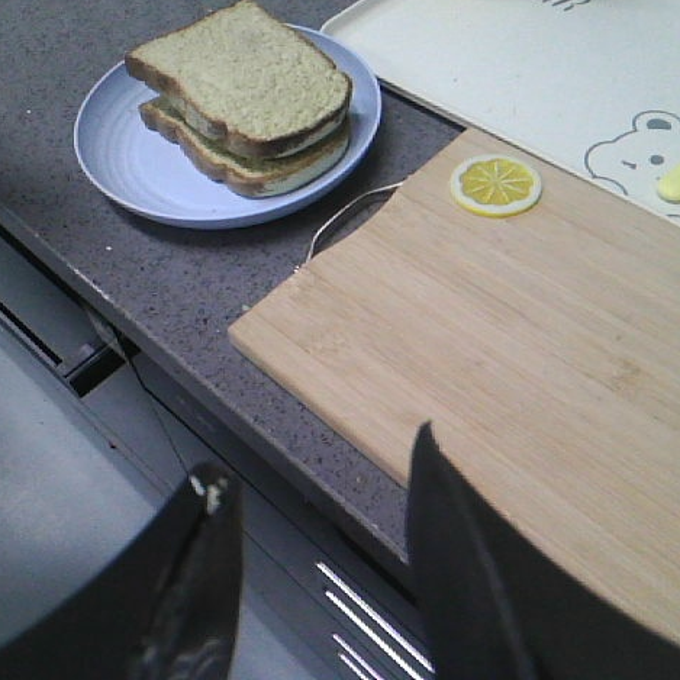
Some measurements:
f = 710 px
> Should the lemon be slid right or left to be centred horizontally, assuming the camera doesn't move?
Left.
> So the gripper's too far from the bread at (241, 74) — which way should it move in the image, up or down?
Up.
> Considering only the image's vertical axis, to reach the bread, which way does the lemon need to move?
Up.
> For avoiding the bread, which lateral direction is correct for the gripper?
Right.
